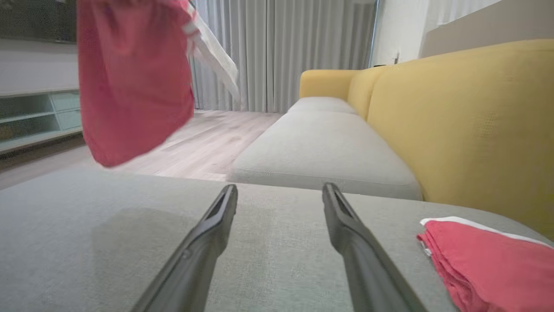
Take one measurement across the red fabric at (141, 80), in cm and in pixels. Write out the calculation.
Physical size ≈ 13.0 cm
Edge pixels: (79, 83), (191, 79)
Size in pixels = sqrt((191 - 79)^2 + (83 - 79)^2) = 112 px
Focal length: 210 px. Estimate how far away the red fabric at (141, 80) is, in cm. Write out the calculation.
Depth = focal length * physical size / size in pixels = 210 * 13.0 / 112 = 24.4 cm
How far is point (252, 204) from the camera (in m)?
0.35
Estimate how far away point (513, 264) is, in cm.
19.9
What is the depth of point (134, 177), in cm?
45.8
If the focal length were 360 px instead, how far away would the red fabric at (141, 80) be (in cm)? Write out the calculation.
Depth = focal length * physical size / size in pixels = 360 * 13.0 / 112 = 41.8 cm
